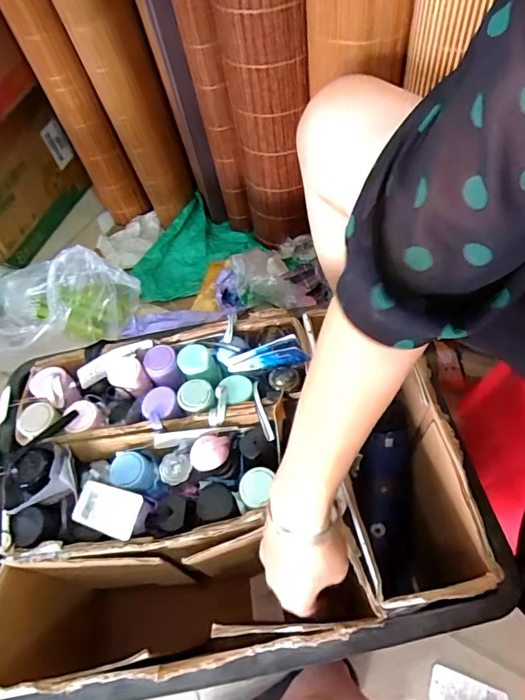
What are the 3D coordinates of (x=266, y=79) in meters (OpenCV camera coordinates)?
(0.005, -0.395, 0.654)

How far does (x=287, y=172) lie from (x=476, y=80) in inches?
23.46

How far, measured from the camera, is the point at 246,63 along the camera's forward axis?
649 millimetres

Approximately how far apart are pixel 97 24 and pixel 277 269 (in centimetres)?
48.2

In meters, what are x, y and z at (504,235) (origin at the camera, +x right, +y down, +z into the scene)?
(0.134, -0.064, 0.249)

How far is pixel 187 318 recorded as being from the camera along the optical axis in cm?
86.5

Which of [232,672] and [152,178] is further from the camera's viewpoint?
[152,178]

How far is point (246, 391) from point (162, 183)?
0.587m

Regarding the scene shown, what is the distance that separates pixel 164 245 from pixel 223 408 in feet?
1.916

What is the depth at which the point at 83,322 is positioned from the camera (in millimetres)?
848

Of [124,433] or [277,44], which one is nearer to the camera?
[124,433]

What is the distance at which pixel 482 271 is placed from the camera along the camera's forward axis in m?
0.268

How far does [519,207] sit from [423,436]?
0.304 meters

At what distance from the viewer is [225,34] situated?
65.6 cm

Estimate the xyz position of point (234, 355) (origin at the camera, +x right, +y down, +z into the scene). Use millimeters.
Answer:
(-32, 5, 528)

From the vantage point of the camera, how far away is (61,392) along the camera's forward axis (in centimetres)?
51.2

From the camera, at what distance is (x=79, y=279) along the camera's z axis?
30.90 inches

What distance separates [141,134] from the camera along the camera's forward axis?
0.814m

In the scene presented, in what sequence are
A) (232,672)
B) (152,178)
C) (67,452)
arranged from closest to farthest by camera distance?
(232,672) < (67,452) < (152,178)

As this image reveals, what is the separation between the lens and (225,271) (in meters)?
0.845

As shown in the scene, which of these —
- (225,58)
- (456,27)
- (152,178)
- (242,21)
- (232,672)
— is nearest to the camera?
(232,672)

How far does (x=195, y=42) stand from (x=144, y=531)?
704 millimetres

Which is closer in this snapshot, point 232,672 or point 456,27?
point 232,672
